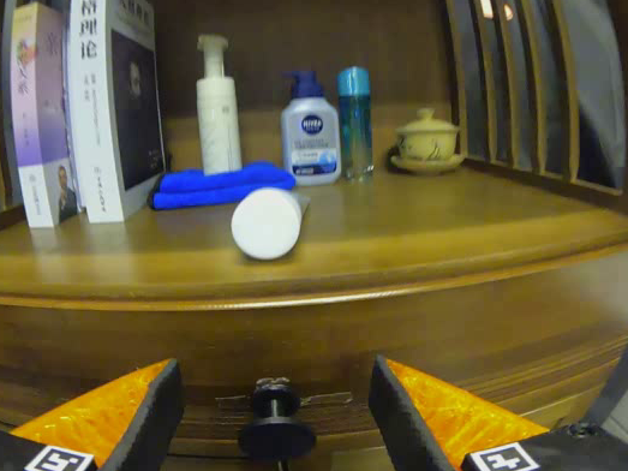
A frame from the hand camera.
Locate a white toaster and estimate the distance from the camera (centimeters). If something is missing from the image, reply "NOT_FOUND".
NOT_FOUND
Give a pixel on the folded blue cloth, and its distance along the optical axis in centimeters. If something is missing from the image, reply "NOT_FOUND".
[220, 185], 35.9 centimeters
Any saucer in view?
Yes.
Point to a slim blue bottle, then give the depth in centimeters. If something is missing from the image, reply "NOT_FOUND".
[356, 121], 41.5 centimeters
